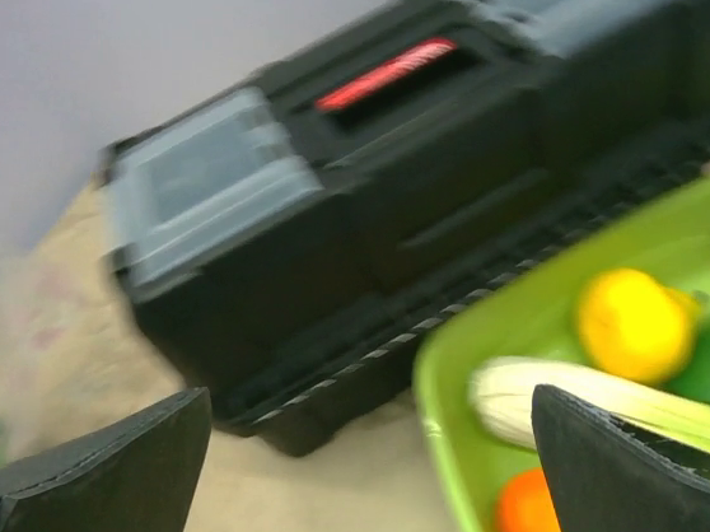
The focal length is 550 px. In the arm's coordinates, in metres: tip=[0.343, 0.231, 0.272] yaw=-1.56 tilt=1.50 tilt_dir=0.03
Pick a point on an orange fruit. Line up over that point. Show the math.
Orange fruit: at (528, 526)
Spot straight below the gripper: (418, 473)
Offset right in the image ≈ 0.023 m
Offset up in the image ≈ 0.026 m (measured parallel to the ground, though from here the point appears below the landing spot)
Image right, in the arm's axes = (cos(yaw), sin(yaw)) = (cos(-1.56), sin(-1.56)) = (0.011, -1.000)
Image up, in the arm's axes = (-sin(yaw), cos(yaw)) = (1.000, 0.011)
Move = offset right × image right + offset up × image up = 0.023 × (0.011, -1.000) + 0.026 × (1.000, 0.011) = (0.026, -0.023) m
New position = tip + move = (0.343, 0.231) + (0.026, -0.023) = (0.369, 0.208) m
Distance to move = √(0.026² + (-0.023)²) = 0.035 m
Lined up before moving (within 0.02 m)? 0.035 ≥ 0.02, so no
